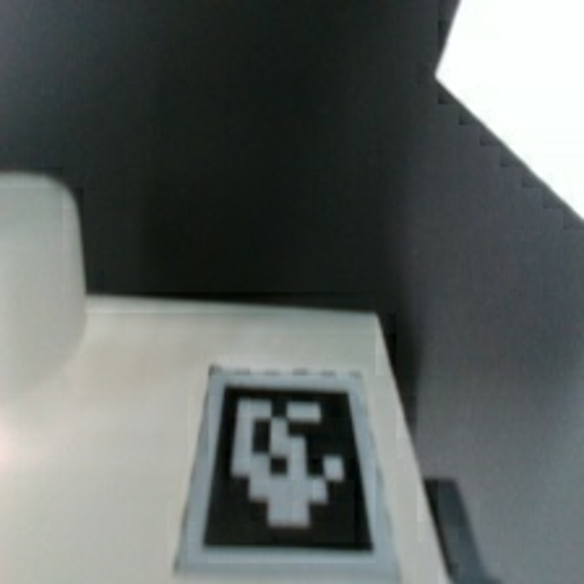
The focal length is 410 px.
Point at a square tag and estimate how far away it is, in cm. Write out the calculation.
Position in the image: (288, 481)
Opposite edges: (193, 471), (378, 481)
Size in pixels = sqrt((378 - 193)^2 + (481 - 471)^2) = 185 px
True size: about 2.5 cm
Distance from the camera = focal length * true size / size in pixels = 410 * 2.5 / 185 = 5.5 cm
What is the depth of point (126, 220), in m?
0.077
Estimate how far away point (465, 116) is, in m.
0.074
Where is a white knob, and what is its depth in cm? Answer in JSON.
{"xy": [40, 259], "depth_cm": 5.1}
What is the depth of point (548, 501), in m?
0.094
